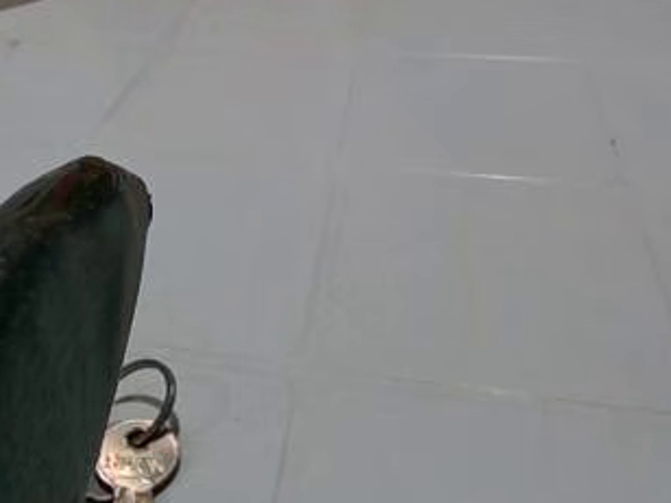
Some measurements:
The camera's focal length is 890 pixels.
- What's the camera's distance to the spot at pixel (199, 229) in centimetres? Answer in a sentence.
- The image puts the spot at pixel (199, 229) at a depth of 33.0 centimetres.
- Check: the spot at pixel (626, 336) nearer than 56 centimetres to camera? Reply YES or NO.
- YES
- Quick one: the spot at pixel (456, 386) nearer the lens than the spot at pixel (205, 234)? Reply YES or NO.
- YES
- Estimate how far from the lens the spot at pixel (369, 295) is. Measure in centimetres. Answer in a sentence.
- Along the camera's viewing axis, the spot at pixel (369, 295) is 29.2 centimetres out.
